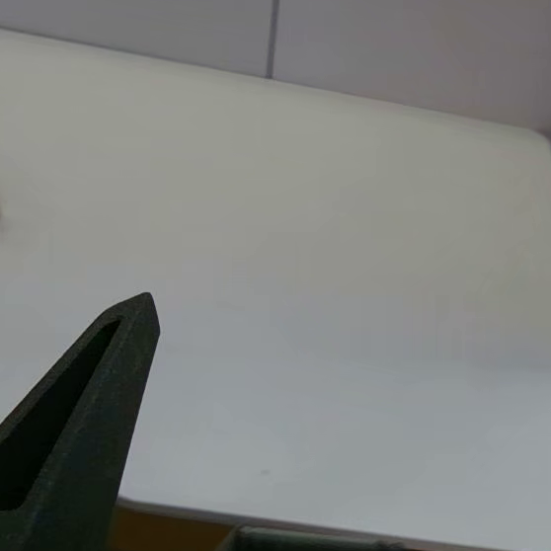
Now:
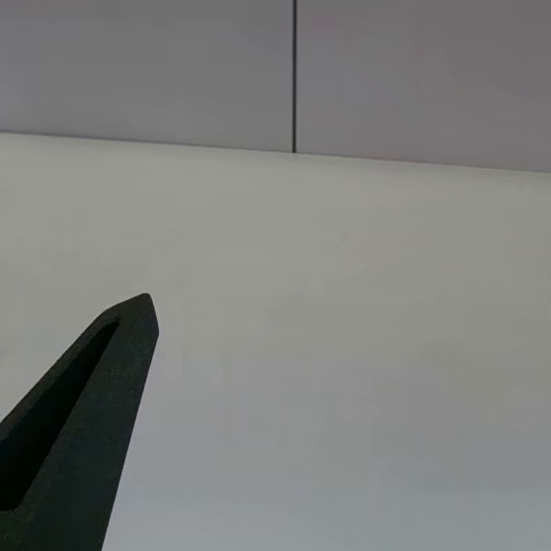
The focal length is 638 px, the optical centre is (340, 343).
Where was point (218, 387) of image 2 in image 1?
[200, 275]
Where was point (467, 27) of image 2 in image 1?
out of view
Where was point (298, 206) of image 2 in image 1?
[269, 128]
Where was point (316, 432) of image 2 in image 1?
[271, 314]
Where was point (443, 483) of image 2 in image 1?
[358, 356]
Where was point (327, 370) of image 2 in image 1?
[283, 269]
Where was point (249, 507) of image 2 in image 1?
[221, 361]
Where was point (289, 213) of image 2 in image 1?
[261, 134]
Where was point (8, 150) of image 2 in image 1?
[12, 46]
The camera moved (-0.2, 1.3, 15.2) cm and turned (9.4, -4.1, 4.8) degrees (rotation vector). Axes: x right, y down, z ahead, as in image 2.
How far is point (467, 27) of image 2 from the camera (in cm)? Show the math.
Match in image 1: out of view, so can't triangulate
Depth by eye: about 59.5 cm
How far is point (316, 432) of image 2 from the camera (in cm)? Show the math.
Match in image 1: (271, 314)
Lens distortion: small
With the camera's turn undone = (271, 314) rotated by (-9.4, 4.1, -4.8) degrees = (319, 423)
Parallax in y = 423 - 432 = -9 px, too small to triangulate
Depth by eye: about 40.2 cm
